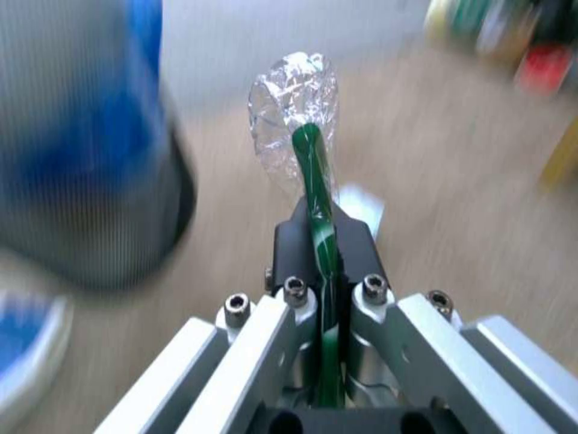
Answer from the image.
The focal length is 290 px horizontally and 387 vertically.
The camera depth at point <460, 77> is 0.781 m.
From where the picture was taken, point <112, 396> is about 0.341 m away.
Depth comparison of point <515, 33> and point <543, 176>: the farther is point <515, 33>.
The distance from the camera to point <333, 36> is 0.946 m.
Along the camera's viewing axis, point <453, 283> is 0.424 m out.
